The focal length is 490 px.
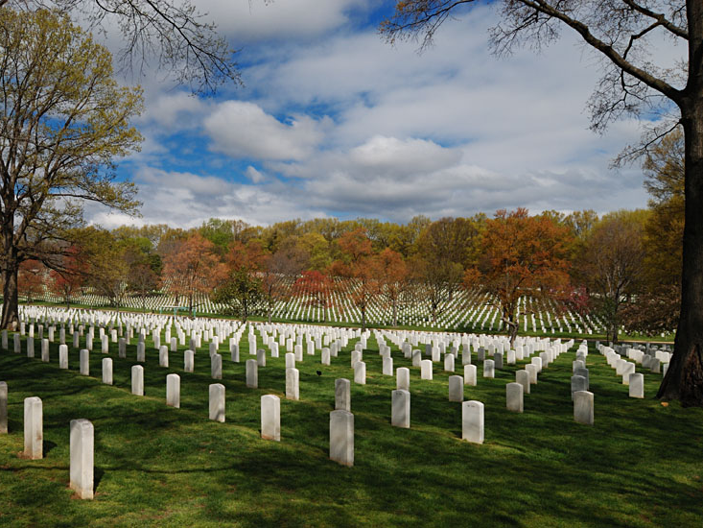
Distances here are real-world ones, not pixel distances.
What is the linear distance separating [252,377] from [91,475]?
628cm

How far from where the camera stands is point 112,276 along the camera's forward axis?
22.7 metres

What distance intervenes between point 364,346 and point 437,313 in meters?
31.0

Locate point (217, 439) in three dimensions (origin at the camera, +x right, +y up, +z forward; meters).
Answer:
(-1.96, -2.55, 6.95)

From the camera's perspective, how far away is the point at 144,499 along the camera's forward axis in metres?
4.92

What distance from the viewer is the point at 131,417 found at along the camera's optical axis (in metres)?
7.89

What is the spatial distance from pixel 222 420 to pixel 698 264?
31.4ft

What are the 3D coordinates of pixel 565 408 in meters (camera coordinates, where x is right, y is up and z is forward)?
(4.34, -2.95, 10.24)

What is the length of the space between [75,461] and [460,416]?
6662mm

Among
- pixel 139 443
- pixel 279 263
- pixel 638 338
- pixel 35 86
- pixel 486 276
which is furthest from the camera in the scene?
pixel 279 263

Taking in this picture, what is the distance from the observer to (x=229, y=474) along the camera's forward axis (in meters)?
5.73

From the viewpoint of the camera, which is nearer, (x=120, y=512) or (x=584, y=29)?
(x=120, y=512)

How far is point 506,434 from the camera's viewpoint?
27.4 ft

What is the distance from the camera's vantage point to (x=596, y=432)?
855 centimetres

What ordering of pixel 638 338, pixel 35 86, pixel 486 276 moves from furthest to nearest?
pixel 638 338 → pixel 486 276 → pixel 35 86

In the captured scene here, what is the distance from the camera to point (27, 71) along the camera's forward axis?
19.8 m

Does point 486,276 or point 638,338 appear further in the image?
point 638,338

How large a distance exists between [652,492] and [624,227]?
58.8m

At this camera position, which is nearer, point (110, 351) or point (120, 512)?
point (120, 512)

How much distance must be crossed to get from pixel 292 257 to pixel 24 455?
71.9m

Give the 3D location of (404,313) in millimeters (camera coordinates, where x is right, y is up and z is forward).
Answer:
(5639, -5373, 53215)

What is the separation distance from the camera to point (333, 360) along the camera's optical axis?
1698 centimetres

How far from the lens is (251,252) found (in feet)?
238
